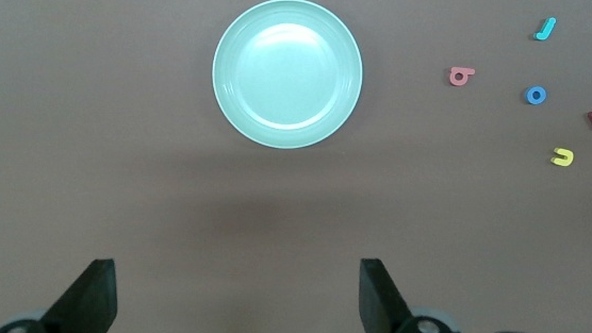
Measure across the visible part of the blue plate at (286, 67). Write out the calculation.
Real span ≈ 19.5 cm
Edges: (213, 73), (361, 73)
Span in the image = 361 - 213 = 148 px
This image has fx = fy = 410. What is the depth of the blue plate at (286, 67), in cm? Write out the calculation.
Depth = focal length * real span / span in the image = 410 * 19.5 / 148 = 54.0 cm
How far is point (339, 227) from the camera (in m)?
0.595
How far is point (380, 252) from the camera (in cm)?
59.8
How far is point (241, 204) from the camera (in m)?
0.593
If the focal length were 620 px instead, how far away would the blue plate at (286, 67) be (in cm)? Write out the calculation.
Depth = focal length * real span / span in the image = 620 * 19.5 / 148 = 81.7 cm
